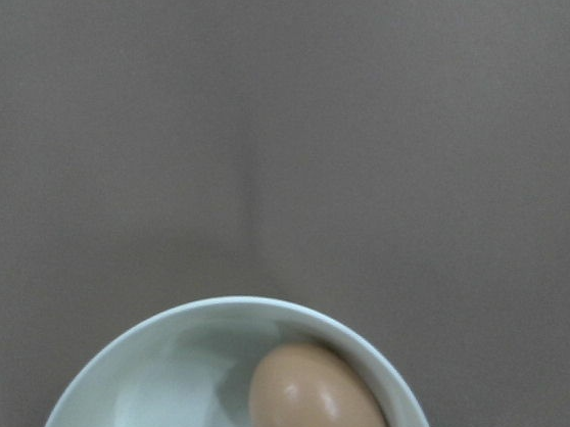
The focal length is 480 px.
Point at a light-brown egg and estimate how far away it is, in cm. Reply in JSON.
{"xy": [320, 409], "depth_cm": 14.8}
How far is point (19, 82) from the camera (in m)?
0.19
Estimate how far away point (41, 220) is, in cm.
18.5
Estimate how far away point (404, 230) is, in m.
0.19
